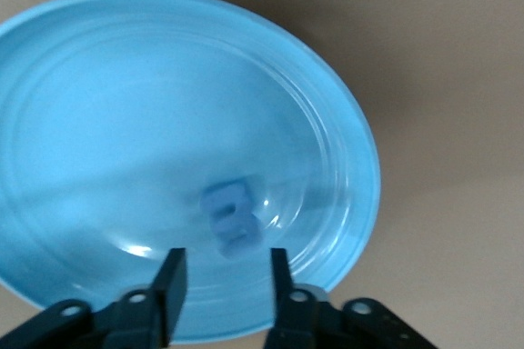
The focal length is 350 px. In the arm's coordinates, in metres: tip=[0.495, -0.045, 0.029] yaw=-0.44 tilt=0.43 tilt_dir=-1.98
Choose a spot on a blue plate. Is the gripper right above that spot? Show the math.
Blue plate: at (136, 124)
Spot straight below the gripper: (228, 224)
Error right in the image: about -0.041 m
Error up in the image: about 0.060 m
Image right, in the arm's axes = (cos(yaw), sin(yaw)) = (cos(-0.44), sin(-0.44)) = (0.905, -0.426)
Image up, in the arm's axes = (-sin(yaw), cos(yaw)) = (0.426, 0.905)
Move = error right * image right + error up * image up = -0.041 * (0.905, -0.426) + 0.060 * (0.426, 0.905) = (-0.012, 0.072) m
Goal = tip + move = (0.495, -0.045) + (-0.012, 0.072) = (0.483, 0.027) m
Length of the move = sqrt((-0.012)^2 + 0.072^2) = 0.073 m
Lined up (within 0.02 m)? 0.073 >= 0.02, so no
